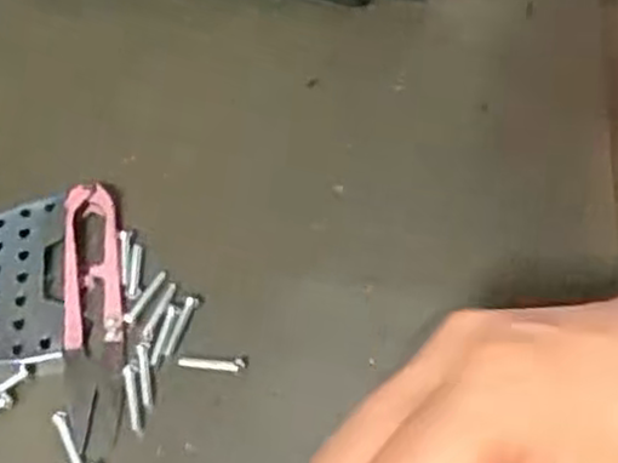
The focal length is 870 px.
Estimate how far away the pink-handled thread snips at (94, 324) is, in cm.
31.5
